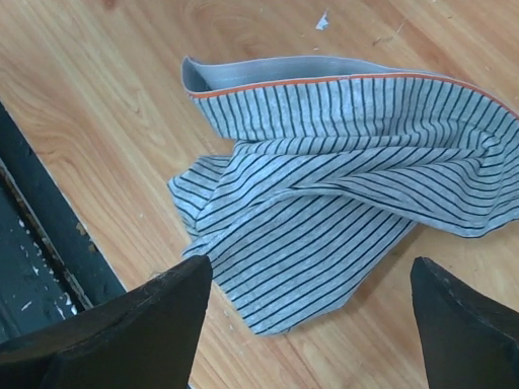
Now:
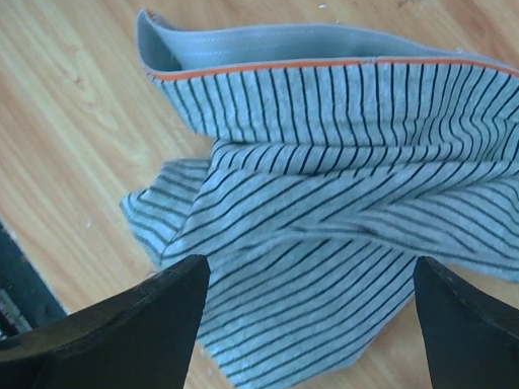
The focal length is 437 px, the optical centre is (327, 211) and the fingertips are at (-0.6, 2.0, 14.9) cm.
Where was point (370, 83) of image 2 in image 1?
[346, 93]
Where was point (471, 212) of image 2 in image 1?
[426, 180]
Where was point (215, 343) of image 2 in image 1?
[234, 289]
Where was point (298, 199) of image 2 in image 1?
[293, 170]
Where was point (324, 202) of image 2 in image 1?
[312, 171]
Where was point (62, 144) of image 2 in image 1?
[124, 157]
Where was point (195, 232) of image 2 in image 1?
[220, 198]
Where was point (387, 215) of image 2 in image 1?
[358, 179]
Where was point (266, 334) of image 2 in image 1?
[272, 280]
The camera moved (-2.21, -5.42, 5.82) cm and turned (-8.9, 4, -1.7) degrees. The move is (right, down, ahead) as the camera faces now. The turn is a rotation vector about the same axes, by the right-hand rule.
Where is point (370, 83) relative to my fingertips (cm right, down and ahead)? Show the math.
In image 1: (346, 93)
Lens distortion: small
Corrected for the turn = (346, 93) rotated by (8.9, -4, 1.7) degrees = (320, 17)
Shift in y = 17 - 83 = -66 px
Pixels from centre = 17 - 211 = -194 px
Depth = (focal length · move down - pixels from centre · move ahead) / shift = (437 · (-5.42) - (-194) · 5.82) / (-66) = (-2368.54 - (-1129.08)) / (-66) = -1239.46 / (-66) = 18.8 cm
Right of the camera = (x - centre x) · depth / focal length = (370 - 327) · 18.8 / 437 = 1.8 cm
Down from the camera = (y - centre y) · depth / focal length = (83 - 211) · 18.8 / 437 = -5.5 cm
From the fingertips = (right, down, depth) - fingertips = (1.8, -5.5, 18.8) - (-0.6, 2.0, 14.9) = (2.4, -7.5, 3.9) cm
Between the fingers? no
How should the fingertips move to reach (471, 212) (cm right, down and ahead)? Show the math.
In image 1: (426, 180)
Lens distortion: small
Corrected for the turn = (426, 180) rotated by (8.9, -4, 1.7) degrees = (398, 114)
Shift in y = 114 - 212 = -98 px
Pixels from centre = 114 - 211 = -97 px
Depth = (focal length · move down - pixels from centre · move ahead) / shift = (437 · (-5.42) - (-97) · 5.82) / (-98) = (-2368.54 - (-564.54)) / (-98) = -1804 / (-98) = 18.4 cm
Right of the camera = (x - centre x) · depth / focal length = (471 - 327) · 18.4 / 437 = 6.1 cm
Down from the camera = (y - centre y) · depth / focal length = (212 - 211) · 18.4 / 437 = 0.0 cm
From the fingertips = (right, down, depth) - fingertips = (6.1, 0.0, 18.4) - (-0.6, 2.0, 14.9) = (6.7, -2.0, 3.5) cm
Between the fingers? no
